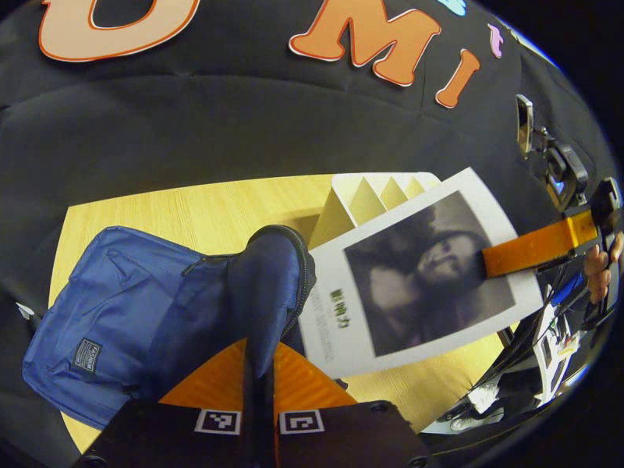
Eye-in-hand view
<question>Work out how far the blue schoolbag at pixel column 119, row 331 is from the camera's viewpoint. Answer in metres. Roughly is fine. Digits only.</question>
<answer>0.21</answer>
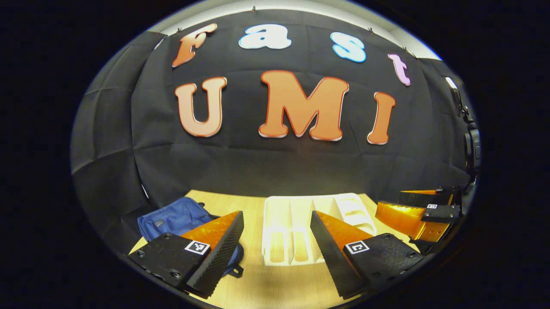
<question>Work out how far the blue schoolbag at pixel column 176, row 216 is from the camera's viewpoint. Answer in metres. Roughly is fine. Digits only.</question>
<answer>0.39</answer>
